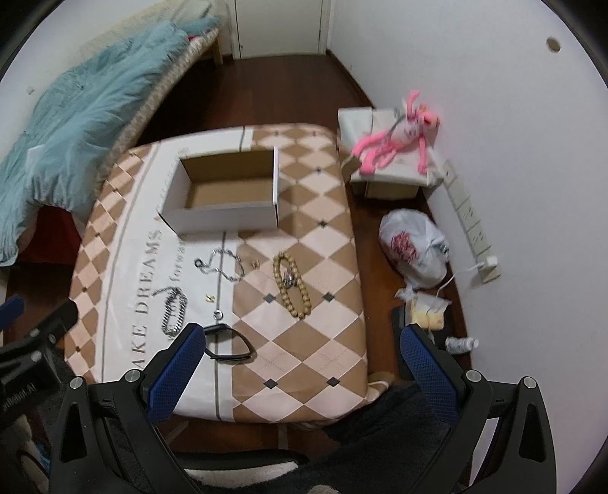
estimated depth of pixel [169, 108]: 126.4cm
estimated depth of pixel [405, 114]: 72.9cm
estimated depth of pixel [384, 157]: 79.6cm
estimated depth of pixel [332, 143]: 46.3cm
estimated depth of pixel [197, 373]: 28.0cm
